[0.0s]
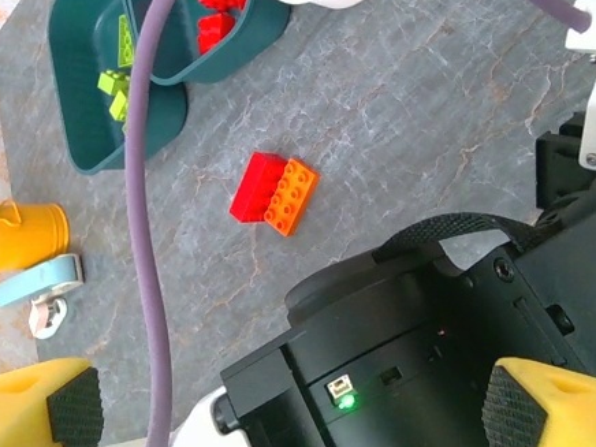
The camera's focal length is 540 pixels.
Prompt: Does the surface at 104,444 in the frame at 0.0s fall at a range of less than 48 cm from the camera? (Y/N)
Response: N

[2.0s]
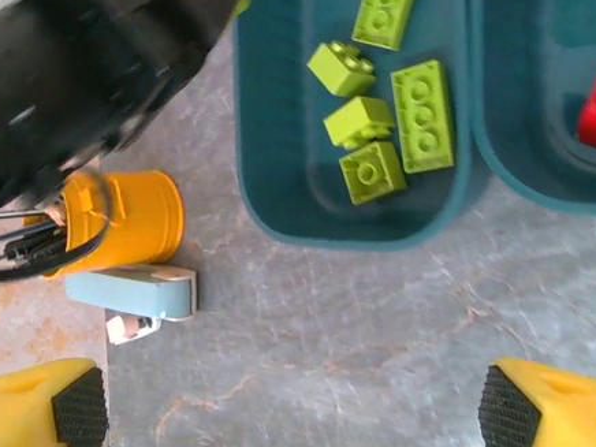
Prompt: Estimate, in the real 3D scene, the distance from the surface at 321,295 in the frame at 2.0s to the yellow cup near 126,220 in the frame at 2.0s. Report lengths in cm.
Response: 18.5 cm

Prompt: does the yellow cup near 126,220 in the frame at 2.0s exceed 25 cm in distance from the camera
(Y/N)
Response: Y

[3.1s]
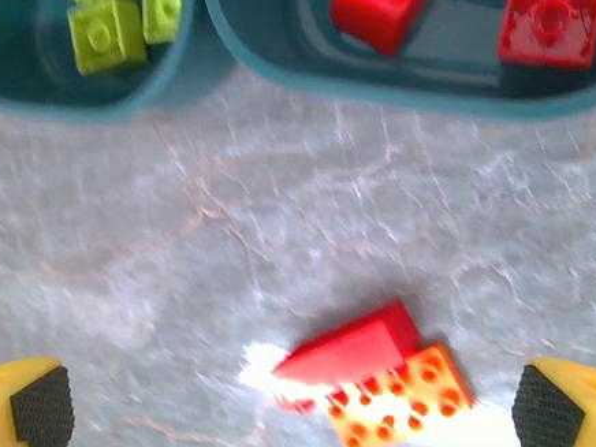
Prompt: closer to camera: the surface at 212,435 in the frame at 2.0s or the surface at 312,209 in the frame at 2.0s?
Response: The surface at 312,209 in the frame at 2.0s

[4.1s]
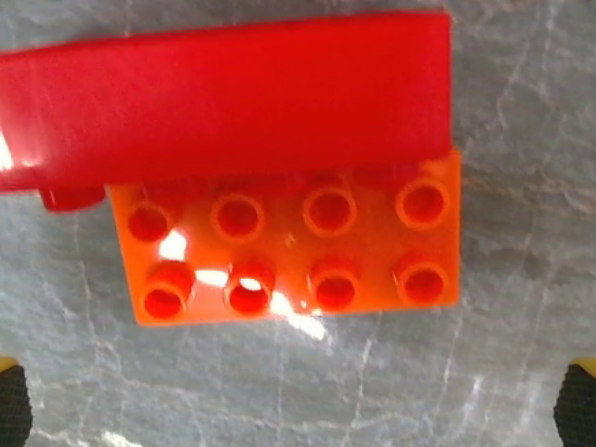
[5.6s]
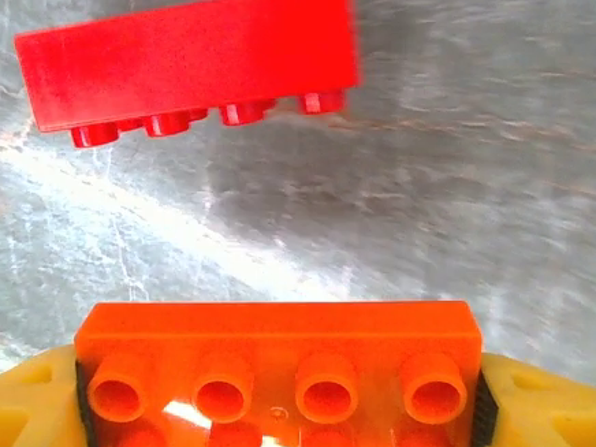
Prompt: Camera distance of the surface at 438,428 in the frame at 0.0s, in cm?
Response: 14.3 cm

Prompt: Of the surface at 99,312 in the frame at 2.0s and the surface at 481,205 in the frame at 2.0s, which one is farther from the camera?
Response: The surface at 99,312 in the frame at 2.0s

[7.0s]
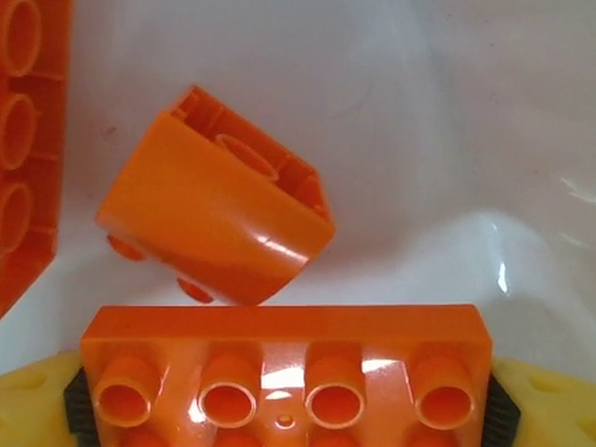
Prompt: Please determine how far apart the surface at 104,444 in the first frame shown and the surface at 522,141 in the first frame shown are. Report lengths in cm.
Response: 62.3 cm

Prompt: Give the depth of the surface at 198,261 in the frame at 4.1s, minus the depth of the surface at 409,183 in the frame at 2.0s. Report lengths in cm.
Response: -24.6 cm

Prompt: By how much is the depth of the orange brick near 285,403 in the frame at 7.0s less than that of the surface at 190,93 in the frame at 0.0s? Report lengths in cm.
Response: 48.7 cm

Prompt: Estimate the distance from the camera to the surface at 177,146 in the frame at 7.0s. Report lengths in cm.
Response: 7.6 cm

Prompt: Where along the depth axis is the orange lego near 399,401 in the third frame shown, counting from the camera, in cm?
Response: 24.2 cm

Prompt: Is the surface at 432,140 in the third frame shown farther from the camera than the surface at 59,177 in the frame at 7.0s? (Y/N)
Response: Y

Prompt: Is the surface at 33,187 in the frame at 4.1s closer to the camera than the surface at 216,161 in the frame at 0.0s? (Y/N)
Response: Y

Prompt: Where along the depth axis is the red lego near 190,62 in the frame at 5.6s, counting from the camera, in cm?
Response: 9.5 cm

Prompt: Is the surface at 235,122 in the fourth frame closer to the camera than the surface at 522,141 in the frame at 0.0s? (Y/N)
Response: Y

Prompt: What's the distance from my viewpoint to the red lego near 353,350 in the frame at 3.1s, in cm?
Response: 22.7 cm

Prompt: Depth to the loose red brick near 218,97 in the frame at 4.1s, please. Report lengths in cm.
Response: 6.8 cm

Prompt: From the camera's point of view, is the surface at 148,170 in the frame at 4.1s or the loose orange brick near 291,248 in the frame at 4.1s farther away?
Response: The loose orange brick near 291,248 in the frame at 4.1s

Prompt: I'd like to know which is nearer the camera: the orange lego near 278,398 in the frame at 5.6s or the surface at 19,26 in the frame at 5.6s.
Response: The orange lego near 278,398 in the frame at 5.6s

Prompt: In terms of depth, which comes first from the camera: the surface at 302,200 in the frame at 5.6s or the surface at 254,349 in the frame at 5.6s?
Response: The surface at 254,349 in the frame at 5.6s

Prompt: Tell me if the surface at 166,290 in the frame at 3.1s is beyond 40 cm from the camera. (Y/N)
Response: N

